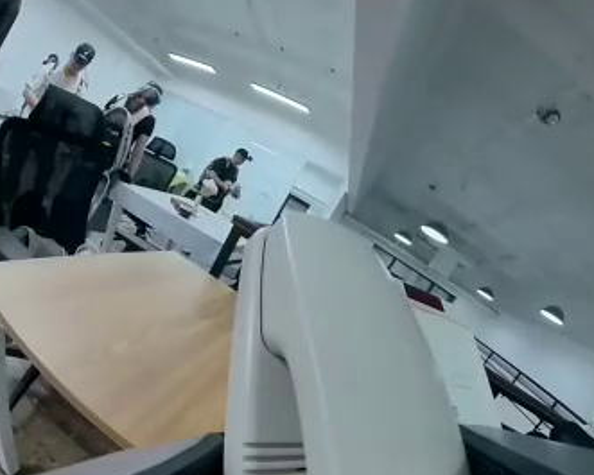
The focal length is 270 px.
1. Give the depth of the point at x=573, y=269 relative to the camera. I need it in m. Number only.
3.301
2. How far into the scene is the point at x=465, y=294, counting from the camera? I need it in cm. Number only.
618.8
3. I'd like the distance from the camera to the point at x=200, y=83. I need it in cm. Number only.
546.0
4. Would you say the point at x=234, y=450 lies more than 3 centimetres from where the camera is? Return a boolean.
True
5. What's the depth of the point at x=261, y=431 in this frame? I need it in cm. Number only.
6.4
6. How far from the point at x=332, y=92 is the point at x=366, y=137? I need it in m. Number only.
2.367
